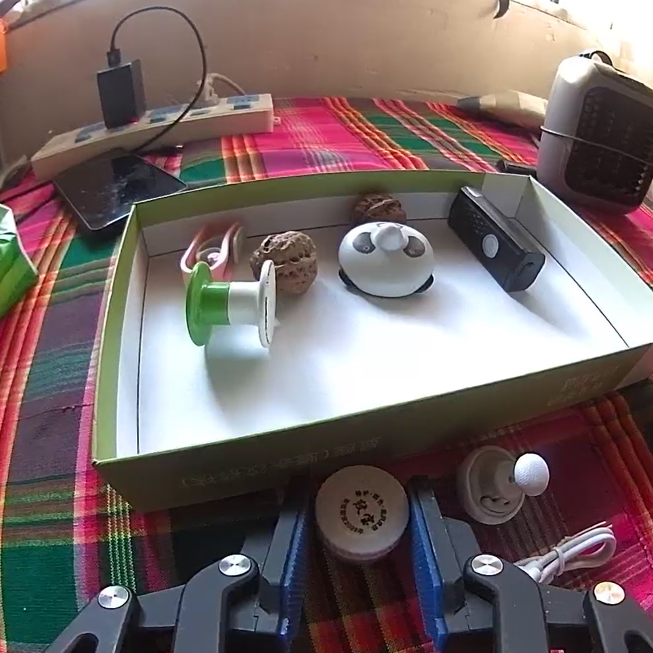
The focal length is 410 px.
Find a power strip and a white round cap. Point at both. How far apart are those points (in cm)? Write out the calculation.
Power strip: at (236, 115), depth ≈ 30.4 cm
White round cap: at (360, 506), depth ≈ 11.3 cm
Gap across the image ≈ 30.5 cm
Depth gap = 30.4 − 11.3 = 19.1 cm
Straight-line distance = √(gap across the image² + depth gap²) = √(30.5² + 19.1²) = 36.0 cm
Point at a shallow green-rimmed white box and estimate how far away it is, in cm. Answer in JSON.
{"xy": [357, 378], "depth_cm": 15.8}
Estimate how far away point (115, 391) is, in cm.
11.6
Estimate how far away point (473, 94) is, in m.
0.48
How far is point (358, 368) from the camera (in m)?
0.16
